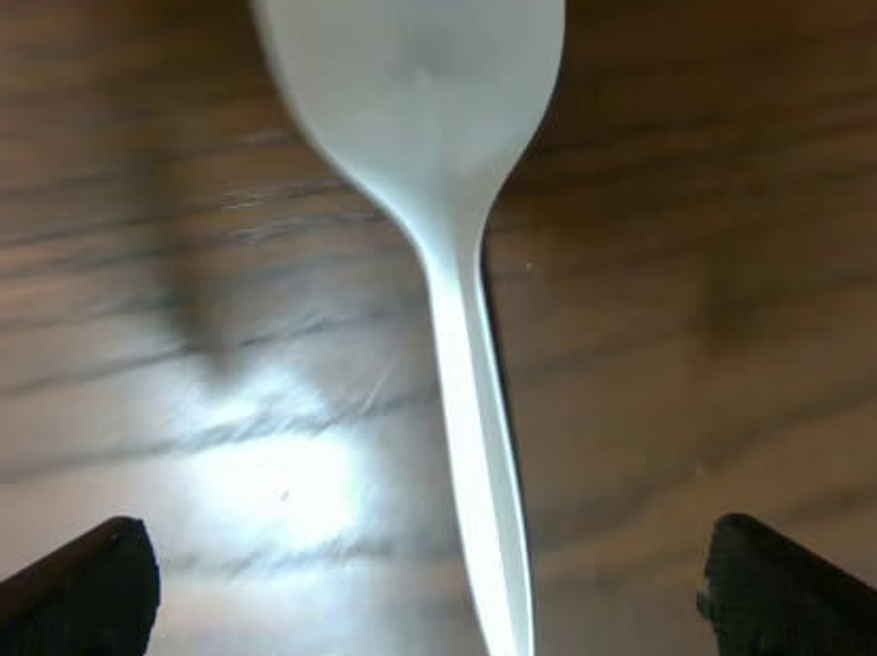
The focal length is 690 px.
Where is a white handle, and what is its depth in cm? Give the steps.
Position in the image: (489, 502)
Endpoints: (450, 470), (513, 460)
Size in pixels = sqrt((513 - 450)^2 + (470 - 460)^2) = 64 px
True size: about 1.1 cm
Distance = focal length * true size / size in pixels = 690 * 1.1 / 64 = 11.9 cm
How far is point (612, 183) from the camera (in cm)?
10.5
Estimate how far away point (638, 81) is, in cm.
10.0
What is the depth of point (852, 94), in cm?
10.2
